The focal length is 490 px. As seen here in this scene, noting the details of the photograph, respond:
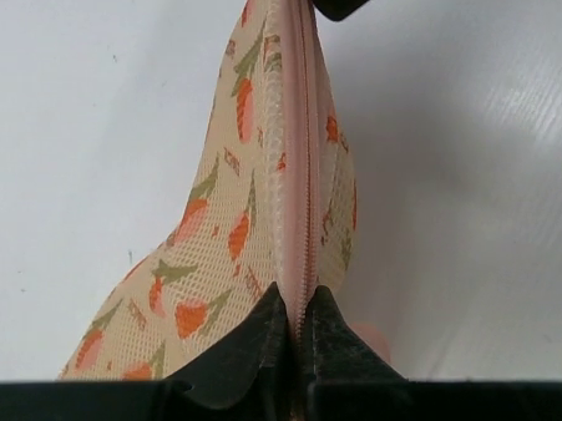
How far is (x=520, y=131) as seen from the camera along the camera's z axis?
0.797ft

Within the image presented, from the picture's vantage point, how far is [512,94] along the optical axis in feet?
0.811

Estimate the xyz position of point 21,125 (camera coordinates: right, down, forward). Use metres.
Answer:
(-0.199, -0.065, 0.394)

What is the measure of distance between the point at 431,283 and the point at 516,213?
0.182ft

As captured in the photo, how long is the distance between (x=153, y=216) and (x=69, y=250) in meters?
0.076

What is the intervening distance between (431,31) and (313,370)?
24.1 cm

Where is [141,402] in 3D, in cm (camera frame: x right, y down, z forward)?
(-1.0, 1.4, 3.5)

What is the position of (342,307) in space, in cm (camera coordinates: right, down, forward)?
(3.4, 5.4, 26.7)

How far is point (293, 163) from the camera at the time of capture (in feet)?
0.404

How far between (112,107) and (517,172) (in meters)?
0.271

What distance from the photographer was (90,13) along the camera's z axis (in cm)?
38.0

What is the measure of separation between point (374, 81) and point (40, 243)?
0.869 feet

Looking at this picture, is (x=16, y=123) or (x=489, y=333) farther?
(x=16, y=123)

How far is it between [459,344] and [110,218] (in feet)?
0.793

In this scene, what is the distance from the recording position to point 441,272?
0.815 ft

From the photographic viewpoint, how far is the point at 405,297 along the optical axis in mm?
254

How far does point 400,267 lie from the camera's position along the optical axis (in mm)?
258

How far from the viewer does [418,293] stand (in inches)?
9.91

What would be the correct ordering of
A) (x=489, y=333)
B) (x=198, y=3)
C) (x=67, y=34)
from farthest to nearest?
(x=67, y=34) → (x=198, y=3) → (x=489, y=333)

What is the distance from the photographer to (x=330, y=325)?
10.4 centimetres

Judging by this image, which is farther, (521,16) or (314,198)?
(521,16)

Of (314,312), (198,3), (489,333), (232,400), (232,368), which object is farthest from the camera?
(198,3)

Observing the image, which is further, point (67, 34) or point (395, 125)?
point (67, 34)
